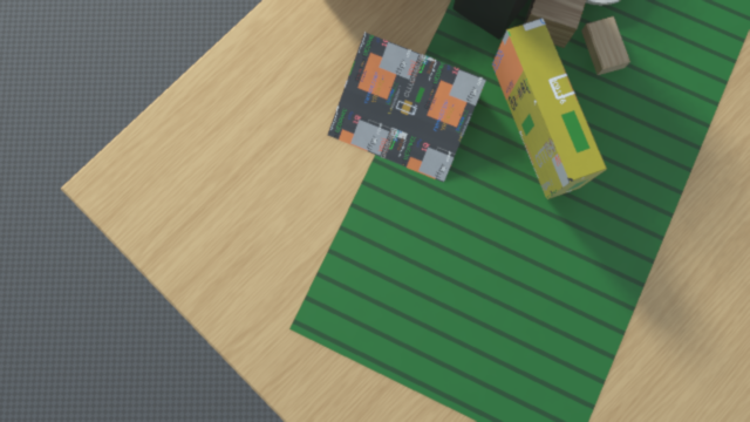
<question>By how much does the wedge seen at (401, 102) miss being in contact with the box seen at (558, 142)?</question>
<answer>~2 cm</answer>
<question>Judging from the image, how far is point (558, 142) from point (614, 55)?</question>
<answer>~13 cm</answer>
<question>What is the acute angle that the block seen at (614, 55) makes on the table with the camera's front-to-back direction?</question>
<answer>~14°</answer>
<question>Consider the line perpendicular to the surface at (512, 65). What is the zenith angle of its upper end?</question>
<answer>~90°</answer>
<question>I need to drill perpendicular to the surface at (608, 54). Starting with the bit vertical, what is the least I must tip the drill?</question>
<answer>~0°</answer>
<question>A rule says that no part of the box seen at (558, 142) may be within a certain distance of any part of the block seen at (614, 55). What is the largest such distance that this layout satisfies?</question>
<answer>~5 cm</answer>
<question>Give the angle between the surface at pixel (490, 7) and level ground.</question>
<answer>~90°</answer>
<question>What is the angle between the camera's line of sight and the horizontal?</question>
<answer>~80°</answer>
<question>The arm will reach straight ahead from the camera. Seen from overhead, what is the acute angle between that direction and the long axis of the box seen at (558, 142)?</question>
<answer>~18°</answer>
